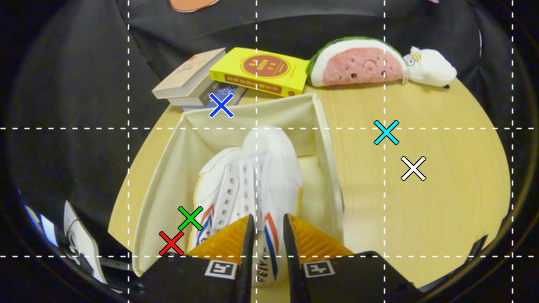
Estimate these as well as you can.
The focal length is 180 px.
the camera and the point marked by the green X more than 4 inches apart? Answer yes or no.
Yes
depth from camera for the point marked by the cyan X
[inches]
12.7 inches
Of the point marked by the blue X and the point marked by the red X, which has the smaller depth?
The point marked by the red X
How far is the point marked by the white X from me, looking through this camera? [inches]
10.0 inches
